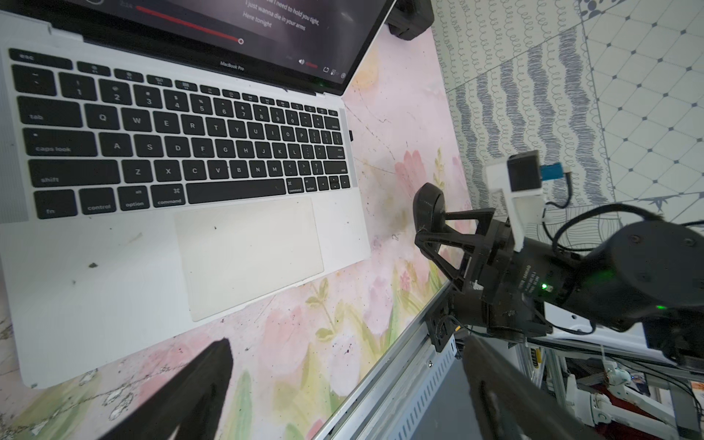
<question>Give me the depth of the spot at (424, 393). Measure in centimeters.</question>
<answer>40.5</answer>
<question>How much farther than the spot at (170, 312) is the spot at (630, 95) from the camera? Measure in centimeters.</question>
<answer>29.1</answer>
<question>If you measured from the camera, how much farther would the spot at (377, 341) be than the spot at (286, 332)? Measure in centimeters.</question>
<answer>9.2</answer>
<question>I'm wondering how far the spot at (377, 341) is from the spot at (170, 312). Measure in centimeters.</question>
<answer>26.0</answer>
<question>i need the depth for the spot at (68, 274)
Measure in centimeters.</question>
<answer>15.9</answer>
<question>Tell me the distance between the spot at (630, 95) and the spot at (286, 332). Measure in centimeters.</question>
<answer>73.8</answer>
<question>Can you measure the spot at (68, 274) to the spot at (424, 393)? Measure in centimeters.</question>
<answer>46.0</answer>
